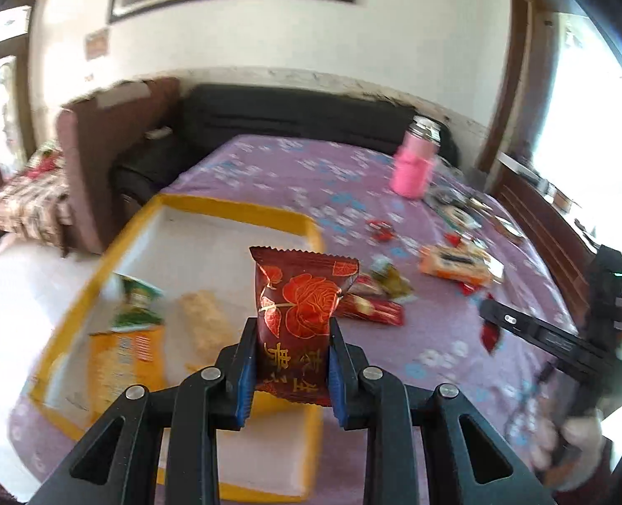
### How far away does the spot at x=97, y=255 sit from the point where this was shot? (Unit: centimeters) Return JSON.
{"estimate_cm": 115.3}

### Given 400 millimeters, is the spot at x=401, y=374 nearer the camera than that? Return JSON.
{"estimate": true}

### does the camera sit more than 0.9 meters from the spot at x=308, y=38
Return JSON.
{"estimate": true}

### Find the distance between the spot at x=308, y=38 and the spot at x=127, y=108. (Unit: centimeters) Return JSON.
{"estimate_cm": 119.6}

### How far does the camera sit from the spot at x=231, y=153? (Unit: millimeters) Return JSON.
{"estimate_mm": 576}

